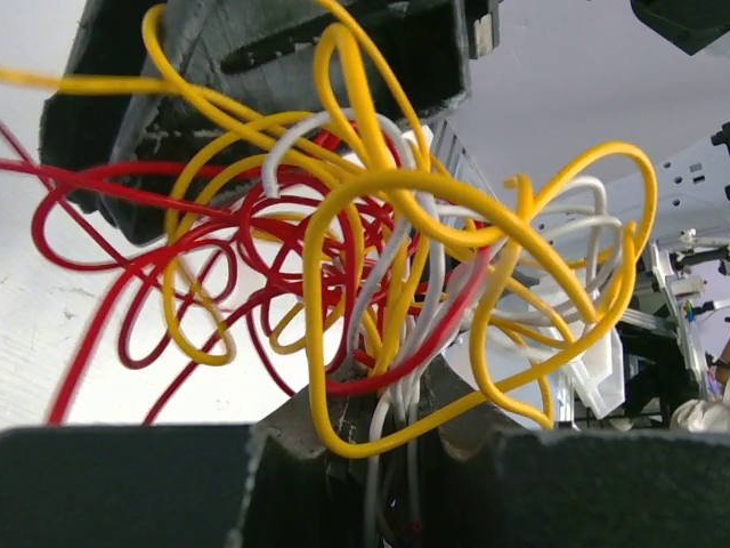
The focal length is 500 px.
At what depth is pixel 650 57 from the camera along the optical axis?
1.996 feet

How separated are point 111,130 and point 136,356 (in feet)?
0.716

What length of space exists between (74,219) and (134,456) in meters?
0.303

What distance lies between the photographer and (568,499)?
30 mm

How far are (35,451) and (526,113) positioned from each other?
77.0 cm

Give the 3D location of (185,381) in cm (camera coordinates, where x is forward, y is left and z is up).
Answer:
(33.4, 11.7, -7.1)

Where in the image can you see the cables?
(391, 263)

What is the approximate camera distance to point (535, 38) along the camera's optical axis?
625 millimetres

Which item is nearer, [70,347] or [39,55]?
[70,347]

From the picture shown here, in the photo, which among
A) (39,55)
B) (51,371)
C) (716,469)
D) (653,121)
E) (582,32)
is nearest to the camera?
(716,469)

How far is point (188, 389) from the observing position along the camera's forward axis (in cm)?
33.6

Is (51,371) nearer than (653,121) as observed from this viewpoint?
Yes

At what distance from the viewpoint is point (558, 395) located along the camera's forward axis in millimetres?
879

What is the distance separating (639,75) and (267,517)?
758 mm

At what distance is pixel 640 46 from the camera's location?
1.968 ft

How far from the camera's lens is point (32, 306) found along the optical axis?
10.95 inches

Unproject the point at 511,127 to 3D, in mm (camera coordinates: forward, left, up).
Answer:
(740, -224, 223)

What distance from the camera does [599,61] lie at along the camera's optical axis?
0.628m
